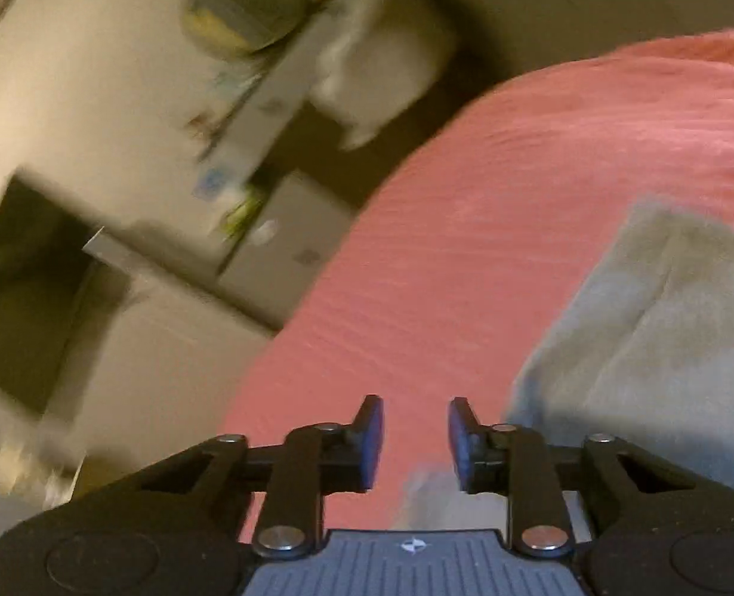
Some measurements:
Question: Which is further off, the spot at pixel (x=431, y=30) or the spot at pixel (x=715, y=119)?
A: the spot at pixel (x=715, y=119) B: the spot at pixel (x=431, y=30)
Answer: B

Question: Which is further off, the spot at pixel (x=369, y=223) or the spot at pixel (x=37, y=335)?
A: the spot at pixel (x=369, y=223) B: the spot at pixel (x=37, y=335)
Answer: B

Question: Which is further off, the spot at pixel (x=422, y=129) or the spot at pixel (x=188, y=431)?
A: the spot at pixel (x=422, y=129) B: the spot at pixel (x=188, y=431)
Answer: B

